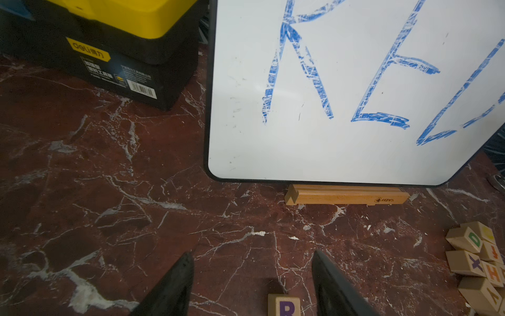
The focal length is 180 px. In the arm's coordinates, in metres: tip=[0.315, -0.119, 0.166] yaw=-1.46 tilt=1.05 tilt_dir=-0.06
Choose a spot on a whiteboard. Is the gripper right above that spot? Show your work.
Whiteboard: pixel (355, 91)
Going straight down, the gripper lands at: (217, 267)
Gap right in the picture ≈ 0.109 m
Gap up in the picture ≈ 0.147 m
Picture right, in the arm's axes = (cos(yaw), sin(yaw)) = (cos(-1.46), sin(-1.46)) = (0.111, -0.994)
Picture up, in the arm's axes = (-sin(yaw), cos(yaw)) = (0.994, 0.111)
Move = gap right * picture right + gap up * picture up = 0.109 * (0.111, -0.994) + 0.147 * (0.994, 0.111) = (0.158, -0.092) m
Goal = tip + move = (0.315, -0.119) + (0.158, -0.092) = (0.473, -0.211) m
Length of the move = sqrt(0.158^2 + (-0.092)^2) = 0.183 m
Lined up (within 0.02 m)? 0.183 >= 0.02, so no
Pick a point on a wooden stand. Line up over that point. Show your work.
Wooden stand: pixel (302, 193)
Going straight down, the gripper lands at: (217, 267)
Gap right in the picture ≈ 0.094 m
Gap up in the picture ≈ 0.076 m
Picture right, in the arm's axes = (cos(yaw), sin(yaw)) = (cos(-1.46), sin(-1.46)) = (0.111, -0.994)
Picture up, in the arm's axes = (-sin(yaw), cos(yaw)) = (0.994, 0.111)
Move = gap right * picture right + gap up * picture up = 0.094 * (0.111, -0.994) + 0.076 * (0.994, 0.111) = (0.086, -0.085) m
Goal = tip + move = (0.315, -0.119) + (0.086, -0.085) = (0.401, -0.204) m
Length of the move = sqrt(0.086^2 + (-0.085)^2) = 0.121 m
Lined up before moving (within 0.02 m)? 0.121 >= 0.02, so no
